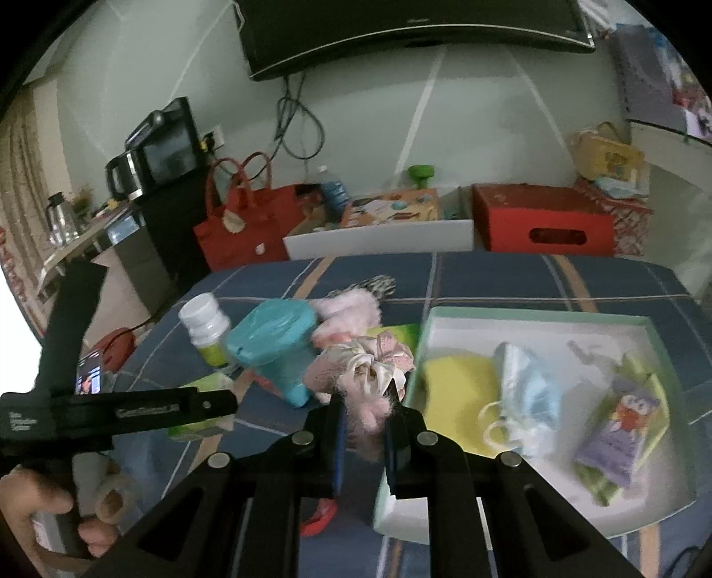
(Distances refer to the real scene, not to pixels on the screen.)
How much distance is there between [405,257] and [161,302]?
98.6cm

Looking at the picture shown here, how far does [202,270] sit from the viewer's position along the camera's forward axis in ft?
2.343

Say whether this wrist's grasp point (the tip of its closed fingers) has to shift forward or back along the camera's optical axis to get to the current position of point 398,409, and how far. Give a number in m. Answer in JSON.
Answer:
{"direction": "back", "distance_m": 0.032}

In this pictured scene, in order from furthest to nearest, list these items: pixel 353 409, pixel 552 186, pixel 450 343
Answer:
pixel 552 186 > pixel 450 343 > pixel 353 409

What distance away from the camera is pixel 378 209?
2.054ft

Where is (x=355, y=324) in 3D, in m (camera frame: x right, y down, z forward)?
(-0.005, 0.011, 0.258)

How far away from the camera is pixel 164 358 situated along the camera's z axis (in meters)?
0.382

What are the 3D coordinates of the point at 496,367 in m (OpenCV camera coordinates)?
(0.113, 0.045, 0.206)

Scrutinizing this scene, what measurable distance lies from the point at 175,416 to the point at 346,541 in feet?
0.504

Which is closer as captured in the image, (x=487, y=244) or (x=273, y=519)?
(x=273, y=519)

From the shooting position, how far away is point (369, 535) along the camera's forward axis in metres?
0.156

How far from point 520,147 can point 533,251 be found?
1.173ft

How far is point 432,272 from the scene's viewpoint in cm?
42.2

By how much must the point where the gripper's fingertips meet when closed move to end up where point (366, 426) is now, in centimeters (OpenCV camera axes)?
(0.1, 0.6, -3.1)

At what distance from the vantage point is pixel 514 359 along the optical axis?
0.193 m

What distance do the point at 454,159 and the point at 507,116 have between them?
219mm

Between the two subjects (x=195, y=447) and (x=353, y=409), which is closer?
(x=353, y=409)

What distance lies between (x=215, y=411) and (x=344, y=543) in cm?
13.8

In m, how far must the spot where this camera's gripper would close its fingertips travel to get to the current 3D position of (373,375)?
0.019

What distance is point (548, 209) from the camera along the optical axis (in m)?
0.454

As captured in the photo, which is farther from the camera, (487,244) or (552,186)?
(552,186)

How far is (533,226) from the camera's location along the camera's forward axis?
1.559ft

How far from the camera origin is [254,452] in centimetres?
23.3

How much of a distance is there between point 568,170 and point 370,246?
664 mm

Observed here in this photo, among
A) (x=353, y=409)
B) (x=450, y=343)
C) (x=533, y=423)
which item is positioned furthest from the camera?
(x=450, y=343)

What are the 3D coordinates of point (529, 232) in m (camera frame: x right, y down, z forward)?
(0.356, -0.172, 0.482)

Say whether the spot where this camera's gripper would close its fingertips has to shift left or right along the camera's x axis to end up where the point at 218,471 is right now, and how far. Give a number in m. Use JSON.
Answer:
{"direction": "left", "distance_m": 0.039}
